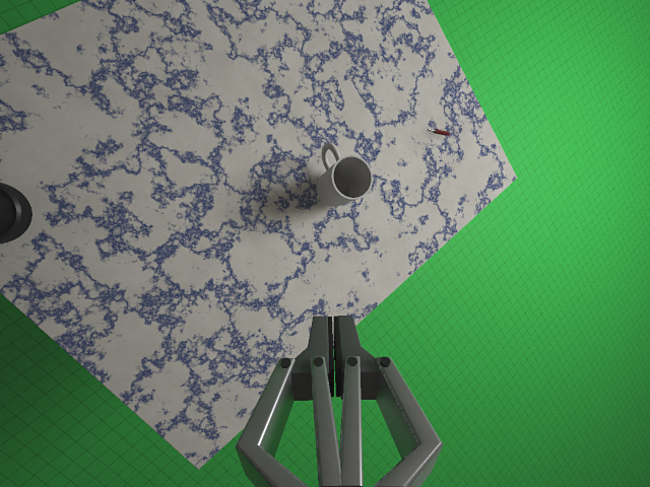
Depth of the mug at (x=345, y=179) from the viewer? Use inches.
18.9 in

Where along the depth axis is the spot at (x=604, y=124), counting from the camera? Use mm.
1681 mm

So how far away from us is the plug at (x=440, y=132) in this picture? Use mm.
532 mm

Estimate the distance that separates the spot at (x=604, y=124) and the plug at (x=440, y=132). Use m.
2.128 m

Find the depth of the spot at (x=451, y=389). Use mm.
1391 mm

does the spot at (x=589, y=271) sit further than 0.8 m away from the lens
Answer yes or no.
yes

